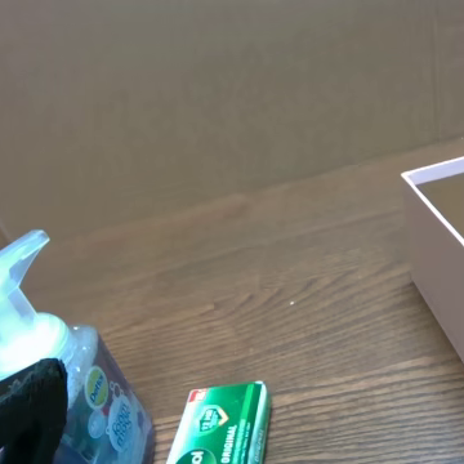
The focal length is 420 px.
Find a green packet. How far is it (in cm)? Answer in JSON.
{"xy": [222, 425], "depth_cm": 25.5}
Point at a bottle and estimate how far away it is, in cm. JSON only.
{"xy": [25, 335], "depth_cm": 20.3}
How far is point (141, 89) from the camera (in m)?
0.547
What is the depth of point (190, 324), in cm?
39.2
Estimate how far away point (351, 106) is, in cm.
57.0
